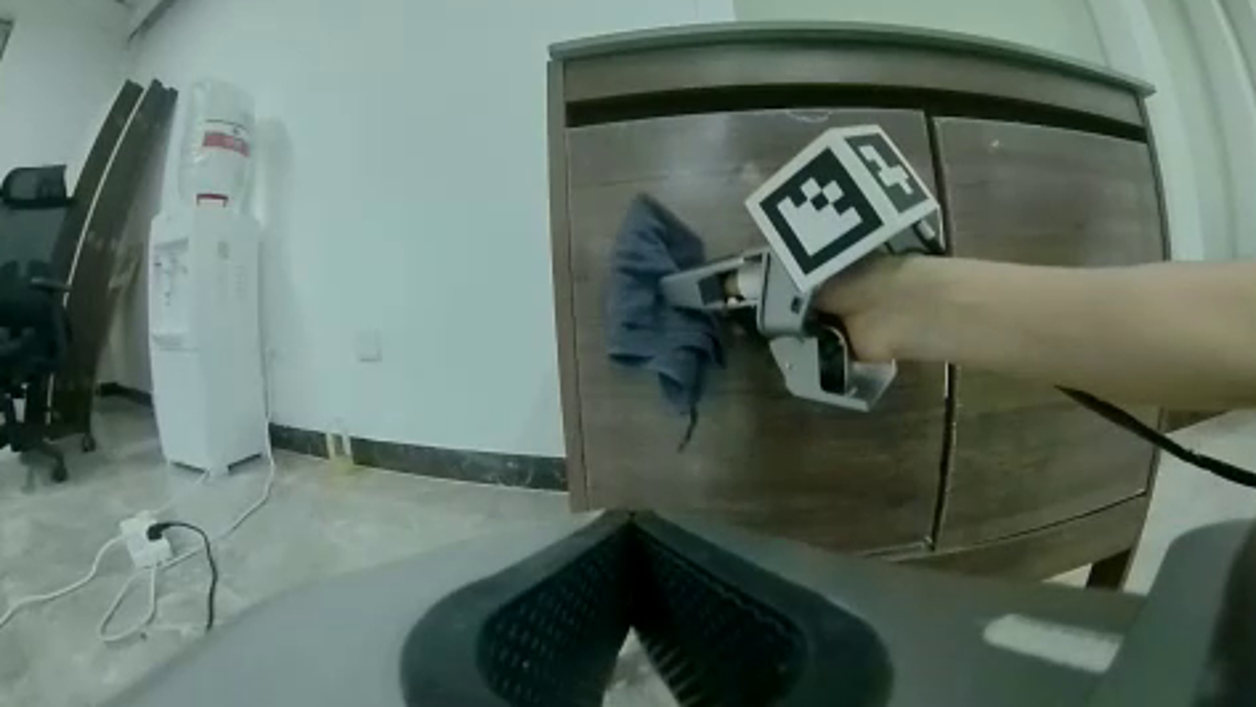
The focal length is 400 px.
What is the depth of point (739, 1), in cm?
99.6
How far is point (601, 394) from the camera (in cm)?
37.5
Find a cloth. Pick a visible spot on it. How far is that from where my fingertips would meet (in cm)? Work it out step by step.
Where the fingertips would meet: at (644, 503), depth ≈ 11.0 cm
Cloth: at (649, 333), depth ≈ 32.1 cm
Forward = object depth - fingertip depth = 32.1 - 11.0 = 21.1 cm
Right of the fingertips ≈ 1.8 cm
Down from the fingertips ≈ -4.3 cm
Total distance = sqrt(forward^2 + right^2 + down^2) = sqrt(21.1^2 + 1.8^2 + (-4.3)^2) = 21.6 cm
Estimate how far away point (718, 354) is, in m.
0.316
